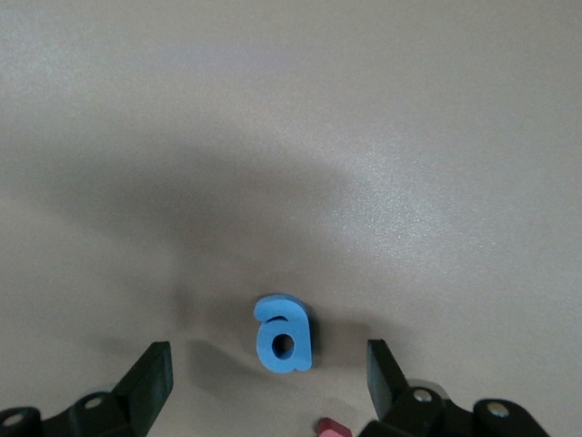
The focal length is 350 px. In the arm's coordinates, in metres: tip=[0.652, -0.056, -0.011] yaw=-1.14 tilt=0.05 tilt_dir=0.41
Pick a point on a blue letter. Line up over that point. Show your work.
Blue letter: at (282, 313)
Going straight down, the gripper lands at: (269, 348)
Gap right in the picture ~ 0.006 m
Gap up in the picture ~ 0.021 m
Picture right, in the arm's axes = (cos(yaw), sin(yaw)) = (cos(-1.14), sin(-1.14)) = (0.418, -0.909)
Picture up, in the arm's axes = (-sin(yaw), cos(yaw)) = (0.909, 0.418)
Move = gap right * picture right + gap up * picture up = 0.006 * (0.418, -0.909) + 0.021 * (0.909, 0.418) = (0.022, 0.003) m
Goal = tip + move = (0.652, -0.056) + (0.022, 0.003) = (0.674, -0.053) m
Distance to move = sqrt(0.022**2 + 0.003**2) = 0.022 m
Lined up already (within 0.02 m)? 0.022 >= 0.02, so no
